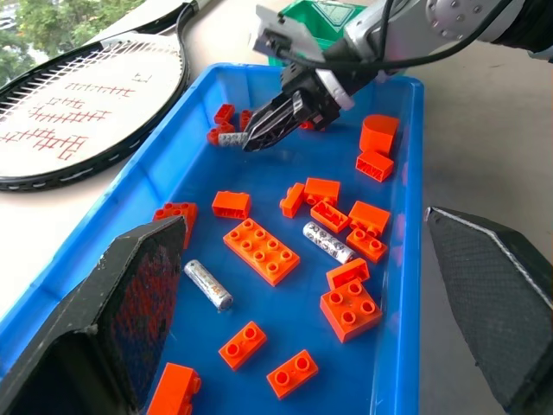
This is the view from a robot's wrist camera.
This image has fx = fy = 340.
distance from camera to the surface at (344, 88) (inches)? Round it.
11 inches
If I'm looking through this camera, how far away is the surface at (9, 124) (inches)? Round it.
17 inches
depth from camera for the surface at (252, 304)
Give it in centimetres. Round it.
25 centimetres
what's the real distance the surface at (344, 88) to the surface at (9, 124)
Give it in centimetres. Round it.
44 centimetres
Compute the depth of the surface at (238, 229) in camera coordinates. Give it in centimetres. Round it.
29 centimetres
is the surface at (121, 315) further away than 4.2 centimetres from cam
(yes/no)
yes
